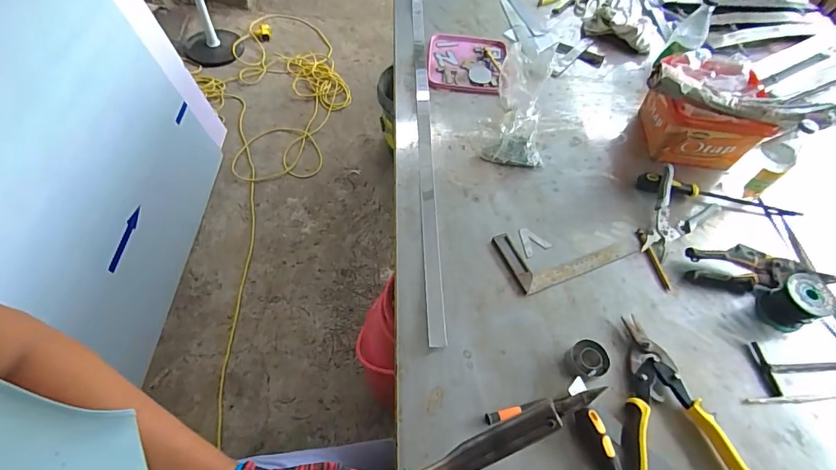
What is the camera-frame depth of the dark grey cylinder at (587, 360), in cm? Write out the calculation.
Opposite edges: (564, 360), (610, 360)
Real size across the view ≈ 6.6 cm
Size in the image = 610 − 564 = 46 px
Focal length ≈ 430 px
Distance = focal length × real size ÷ size in the image = 430 × 6.6 ÷ 46 = 61.7 cm
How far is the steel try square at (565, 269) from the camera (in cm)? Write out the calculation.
Opposite edges: (491, 241), (639, 252)
Real size across the view ≈ 25.3 cm
Size in the image = √((639 − 491)² + (252 − 241)²) = 148 px
Distance = focal length × real size ÷ size in the image = 430 × 25.3 ÷ 148 = 73.5 cm
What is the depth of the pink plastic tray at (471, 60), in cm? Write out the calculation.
Opposite edges: (427, 54), (506, 54)
Real size across the view ≈ 18.4 cm
Size in the image = 506 − 427 = 79 px
Distance = focal length × real size ÷ size in the image = 430 × 18.4 ÷ 79 = 100.2 cm
